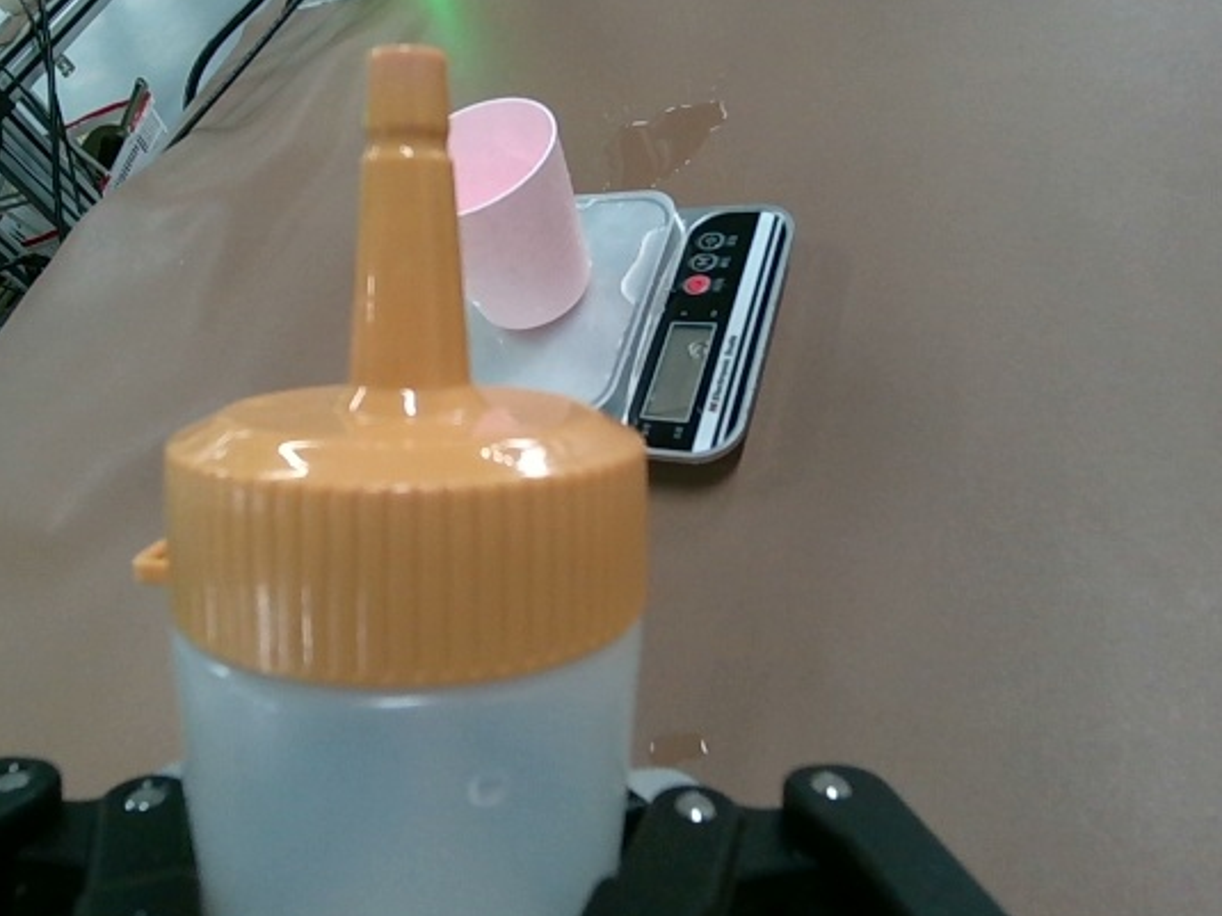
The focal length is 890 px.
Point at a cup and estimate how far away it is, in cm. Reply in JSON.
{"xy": [521, 213], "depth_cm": 35.4}
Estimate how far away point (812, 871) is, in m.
0.099
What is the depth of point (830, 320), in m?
0.397
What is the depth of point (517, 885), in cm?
8.1
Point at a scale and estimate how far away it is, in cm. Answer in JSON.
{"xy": [674, 316], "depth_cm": 40.8}
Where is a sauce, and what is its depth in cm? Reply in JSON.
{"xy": [405, 647], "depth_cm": 7.1}
